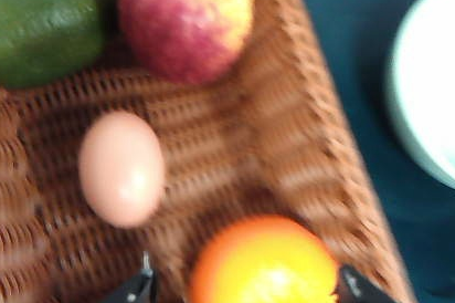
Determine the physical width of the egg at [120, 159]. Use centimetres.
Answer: 4.3
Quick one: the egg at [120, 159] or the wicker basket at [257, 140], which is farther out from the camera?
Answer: wicker basket
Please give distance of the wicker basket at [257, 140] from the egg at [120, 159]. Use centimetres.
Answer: 9.0
